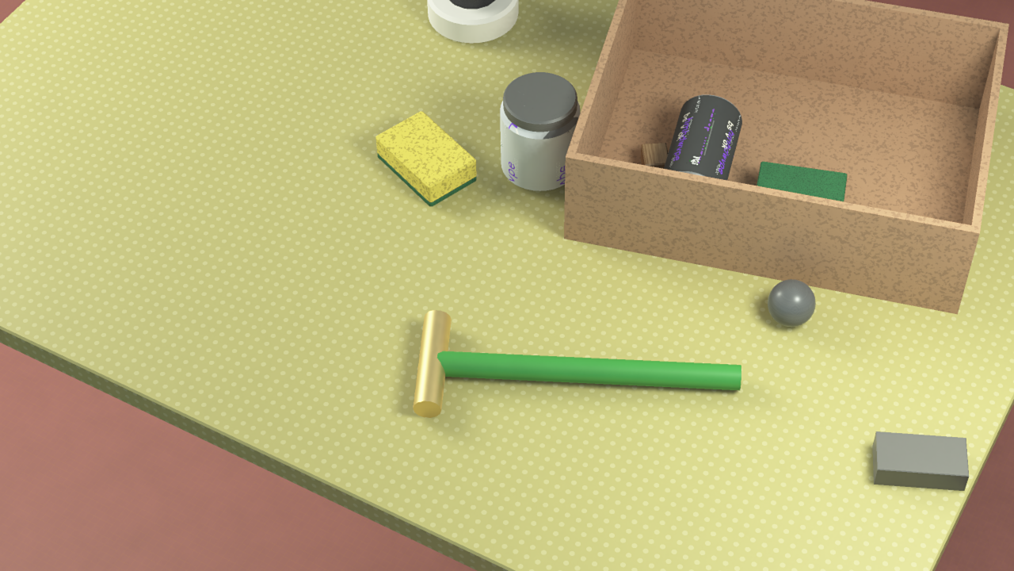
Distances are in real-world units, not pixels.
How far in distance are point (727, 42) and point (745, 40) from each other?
2.1 centimetres

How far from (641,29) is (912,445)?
599 millimetres

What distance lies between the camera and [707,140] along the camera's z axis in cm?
190.7

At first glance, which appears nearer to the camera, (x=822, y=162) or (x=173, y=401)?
(x=173, y=401)

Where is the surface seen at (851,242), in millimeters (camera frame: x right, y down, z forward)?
(333, -42, 1813)

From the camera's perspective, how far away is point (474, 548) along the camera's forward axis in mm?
1683

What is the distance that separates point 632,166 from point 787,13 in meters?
0.308

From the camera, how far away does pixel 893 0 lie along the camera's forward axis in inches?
138.32

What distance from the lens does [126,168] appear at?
6.530ft

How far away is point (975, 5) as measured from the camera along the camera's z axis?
11.486 feet

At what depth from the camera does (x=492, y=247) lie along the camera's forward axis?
6.276 ft

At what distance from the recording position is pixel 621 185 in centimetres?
183.7

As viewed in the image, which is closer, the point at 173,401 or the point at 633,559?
the point at 633,559

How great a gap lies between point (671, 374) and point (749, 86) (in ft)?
1.400

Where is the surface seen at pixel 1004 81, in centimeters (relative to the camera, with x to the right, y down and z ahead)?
(89.4, -36.7, 337.1)

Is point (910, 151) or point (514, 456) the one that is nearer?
point (514, 456)

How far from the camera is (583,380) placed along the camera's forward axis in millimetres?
1786
